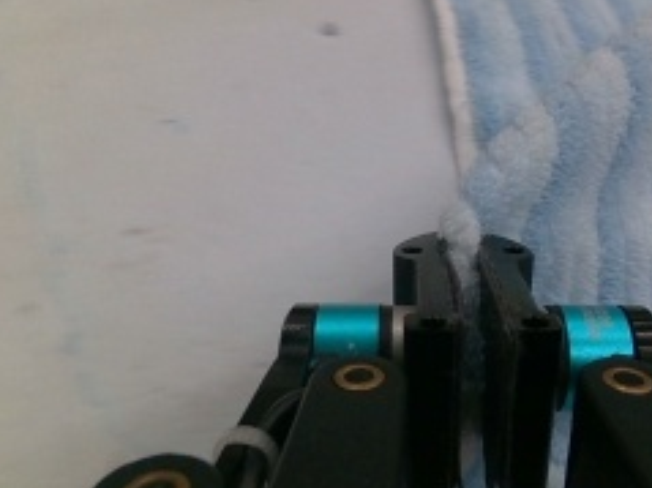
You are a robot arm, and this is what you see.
depth of point (328, 336): 3.3 inches
proximity winner point (533, 28) vs point (538, 124): Point (538, 124)
point (546, 211) camera range: 5.3 inches
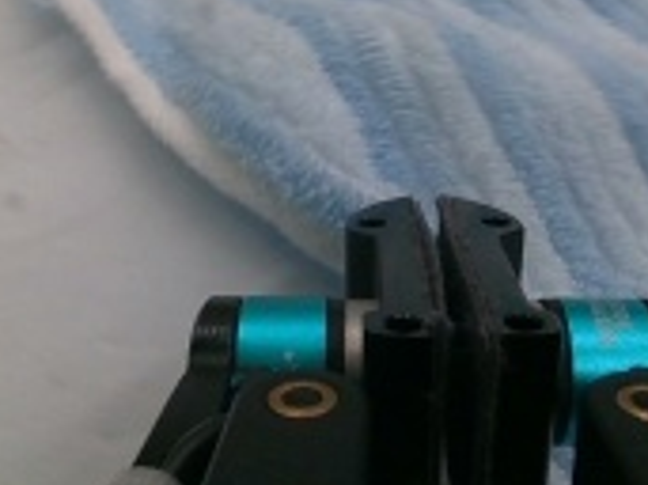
depth of point (9, 47): 5.5 inches
proximity winner point (282, 119) vs point (505, 377): Point (505, 377)
point (324, 62) camera range: 4.9 inches
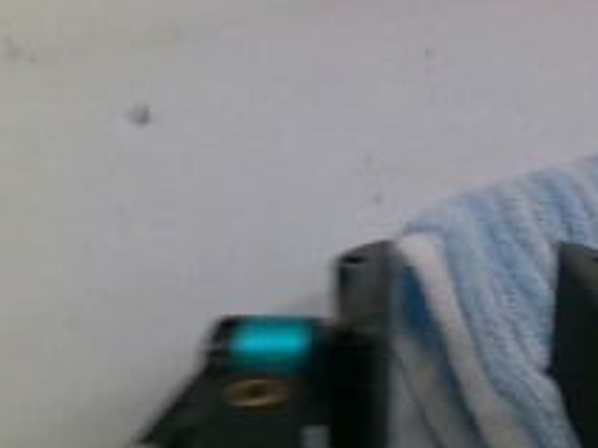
depth of point (137, 188): 5.6 inches
proximity winner point (154, 123) vs point (225, 406): Point (225, 406)
point (111, 418) camera range: 4.3 inches
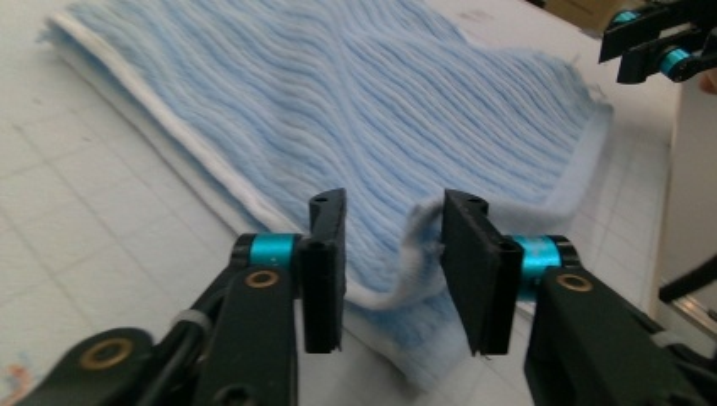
depth of point (377, 303): 4.1 inches
proximity winner point (386, 230) vs point (405, 279): Point (405, 279)
point (198, 27) camera range: 7.6 inches
